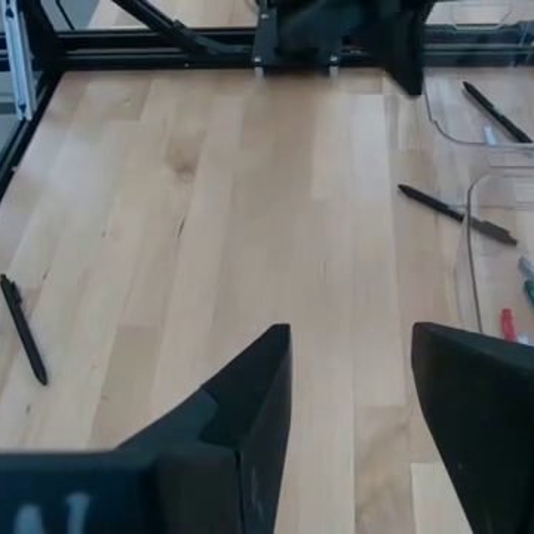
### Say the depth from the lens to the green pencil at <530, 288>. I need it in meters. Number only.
0.491

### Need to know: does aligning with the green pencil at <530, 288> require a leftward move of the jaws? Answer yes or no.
No.

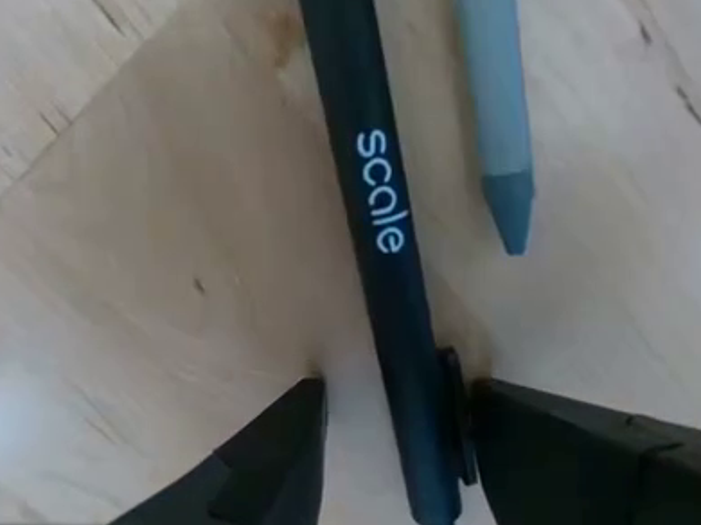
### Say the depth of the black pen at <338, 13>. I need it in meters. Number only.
0.073

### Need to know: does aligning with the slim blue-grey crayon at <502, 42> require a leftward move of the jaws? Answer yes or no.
No.

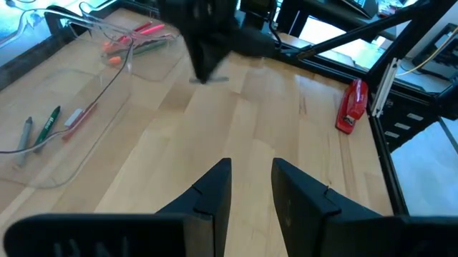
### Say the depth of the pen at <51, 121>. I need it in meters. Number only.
0.369

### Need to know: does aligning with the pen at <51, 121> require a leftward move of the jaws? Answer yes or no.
Yes.

